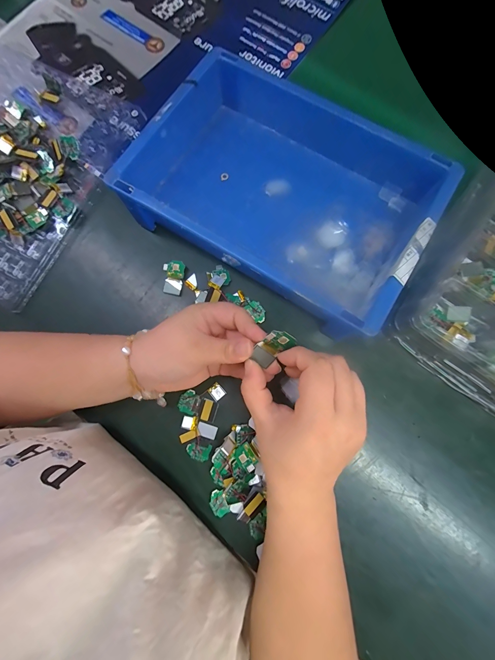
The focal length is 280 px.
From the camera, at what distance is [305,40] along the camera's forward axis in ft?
1.326

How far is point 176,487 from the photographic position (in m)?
0.295

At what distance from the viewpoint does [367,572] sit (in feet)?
0.925

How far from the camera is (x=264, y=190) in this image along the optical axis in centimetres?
34.0

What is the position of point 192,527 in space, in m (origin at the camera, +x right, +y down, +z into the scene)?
(-0.049, 0.175, 0.250)

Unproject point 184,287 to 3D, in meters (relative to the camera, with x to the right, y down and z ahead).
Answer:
(-0.074, -0.050, 0.331)

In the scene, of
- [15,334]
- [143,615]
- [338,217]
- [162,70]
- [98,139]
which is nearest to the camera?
[143,615]

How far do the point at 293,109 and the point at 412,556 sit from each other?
492 millimetres

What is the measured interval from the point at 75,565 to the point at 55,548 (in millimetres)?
16

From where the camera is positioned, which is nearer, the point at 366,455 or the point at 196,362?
the point at 196,362

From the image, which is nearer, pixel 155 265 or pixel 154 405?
pixel 154 405

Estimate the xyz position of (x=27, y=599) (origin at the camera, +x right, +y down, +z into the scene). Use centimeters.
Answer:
(-11.3, 13.8, 14.5)

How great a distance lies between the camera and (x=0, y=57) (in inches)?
15.09

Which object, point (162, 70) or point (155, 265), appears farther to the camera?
point (162, 70)

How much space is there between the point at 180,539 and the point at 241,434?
103 mm

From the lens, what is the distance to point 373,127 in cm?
29.9

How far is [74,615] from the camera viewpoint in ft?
0.516

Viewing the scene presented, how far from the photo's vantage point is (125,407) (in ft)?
0.986

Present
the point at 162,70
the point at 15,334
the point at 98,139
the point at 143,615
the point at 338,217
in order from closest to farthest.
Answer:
the point at 143,615, the point at 15,334, the point at 338,217, the point at 98,139, the point at 162,70

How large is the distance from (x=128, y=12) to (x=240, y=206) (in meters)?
0.381

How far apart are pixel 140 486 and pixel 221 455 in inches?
3.28

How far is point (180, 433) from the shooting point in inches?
11.99

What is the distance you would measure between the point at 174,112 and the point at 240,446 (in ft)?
1.205
